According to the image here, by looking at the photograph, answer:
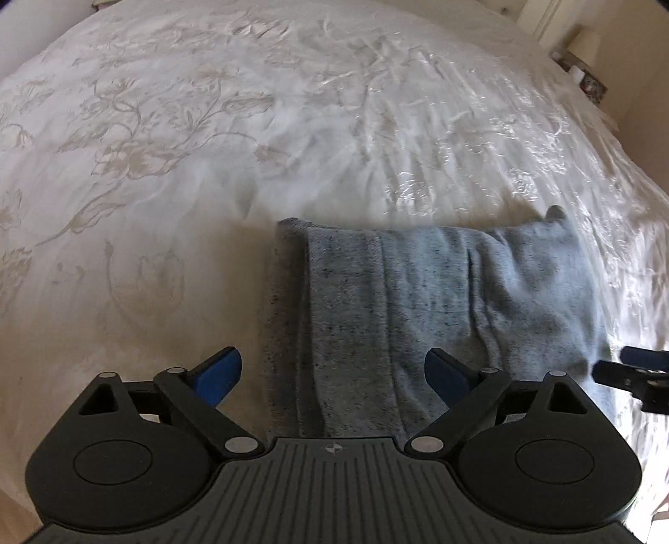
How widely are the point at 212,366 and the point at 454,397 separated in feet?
0.297

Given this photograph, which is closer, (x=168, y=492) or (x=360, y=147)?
(x=168, y=492)

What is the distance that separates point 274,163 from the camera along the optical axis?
238mm

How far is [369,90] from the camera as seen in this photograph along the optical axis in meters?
0.323

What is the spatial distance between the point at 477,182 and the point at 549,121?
1.377 ft

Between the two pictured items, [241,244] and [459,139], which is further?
[459,139]

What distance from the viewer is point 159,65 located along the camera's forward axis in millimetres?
273

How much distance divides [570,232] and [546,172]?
13.0cm

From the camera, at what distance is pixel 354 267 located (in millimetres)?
177

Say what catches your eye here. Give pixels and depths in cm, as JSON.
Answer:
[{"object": "bedspread", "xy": [252, 124], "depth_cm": 25.3}, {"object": "pants", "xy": [421, 302], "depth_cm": 17.9}]

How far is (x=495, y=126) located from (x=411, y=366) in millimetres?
370

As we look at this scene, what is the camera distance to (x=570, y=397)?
69mm

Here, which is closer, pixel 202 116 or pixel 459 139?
pixel 202 116

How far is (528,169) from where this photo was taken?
1.090 feet

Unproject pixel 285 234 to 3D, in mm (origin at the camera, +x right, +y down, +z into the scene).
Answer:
(-29, -22, 185)

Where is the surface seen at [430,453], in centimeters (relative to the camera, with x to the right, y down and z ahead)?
(2.0, 3.8, 5.7)

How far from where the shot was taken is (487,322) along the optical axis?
188 millimetres

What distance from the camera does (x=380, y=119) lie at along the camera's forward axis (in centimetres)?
29.7
